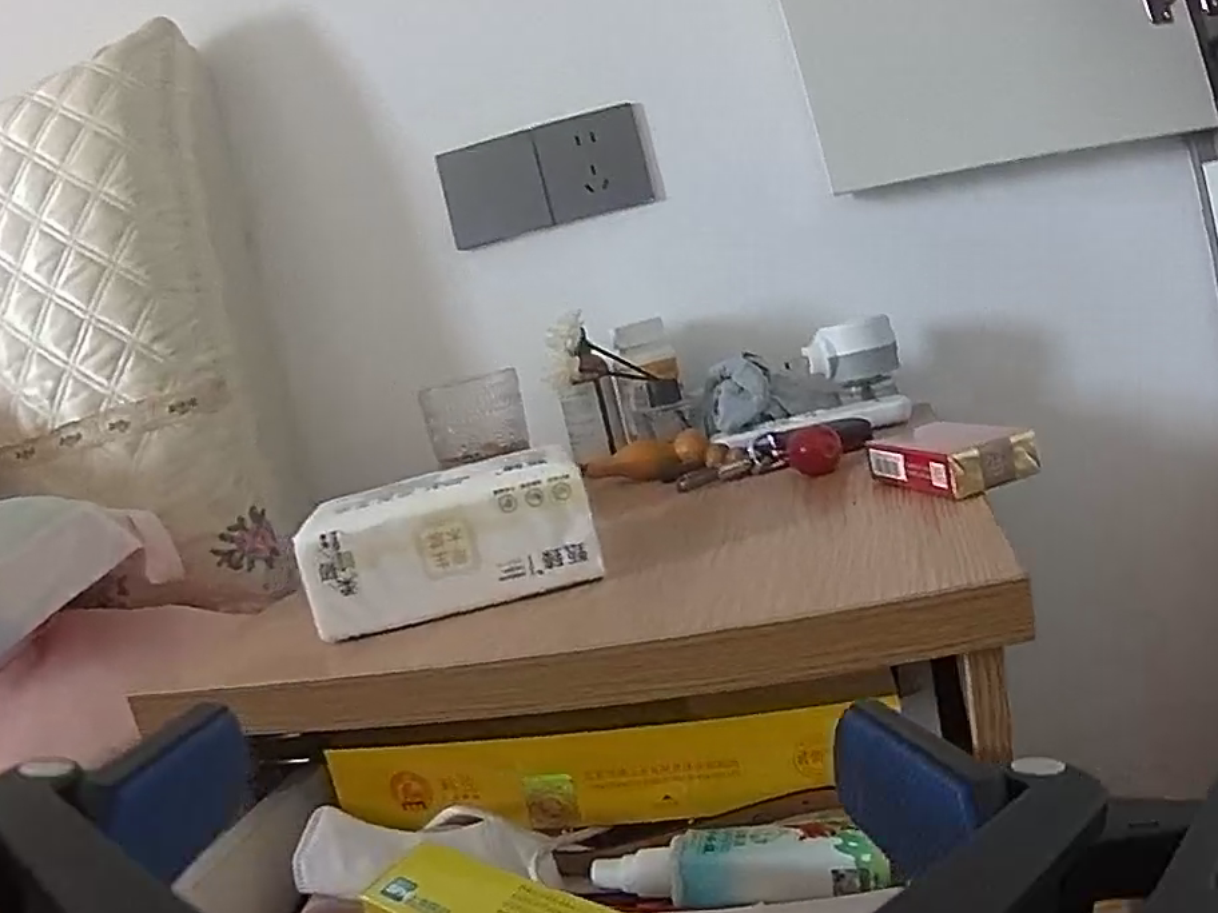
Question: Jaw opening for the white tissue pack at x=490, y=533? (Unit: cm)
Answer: 6.5 cm

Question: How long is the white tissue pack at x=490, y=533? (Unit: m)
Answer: 0.135 m

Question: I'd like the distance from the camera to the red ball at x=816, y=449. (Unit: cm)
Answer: 56.3 cm

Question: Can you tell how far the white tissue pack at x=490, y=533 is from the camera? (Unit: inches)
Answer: 17.6 in

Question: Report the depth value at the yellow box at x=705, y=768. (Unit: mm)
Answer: 431 mm

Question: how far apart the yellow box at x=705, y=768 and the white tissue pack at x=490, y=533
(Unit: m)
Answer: 0.145 m

